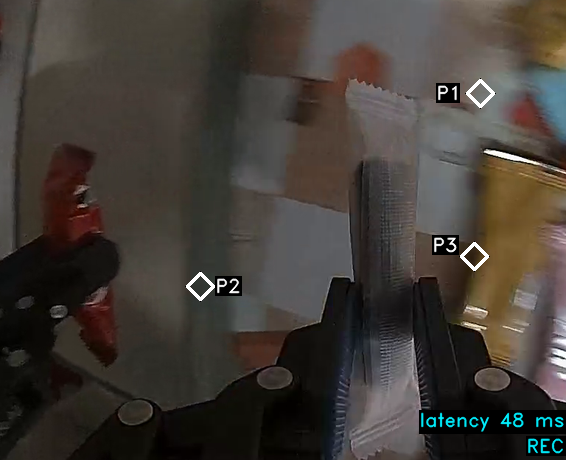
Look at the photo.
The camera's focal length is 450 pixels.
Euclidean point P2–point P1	176 millimetres
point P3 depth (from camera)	201 millimetres
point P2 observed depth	249 millimetres
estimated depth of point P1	189 millimetres
